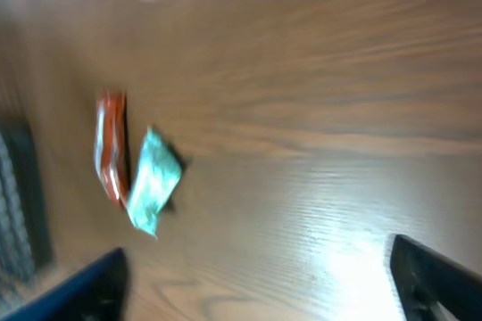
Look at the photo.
Along the gripper's forward direction, how far do the fingertips have left to the green packet? Use cm. Tell me briefly.
=> 23.2cm along the approach axis.
Would you need to slide right to line up with the green packet?
=> no
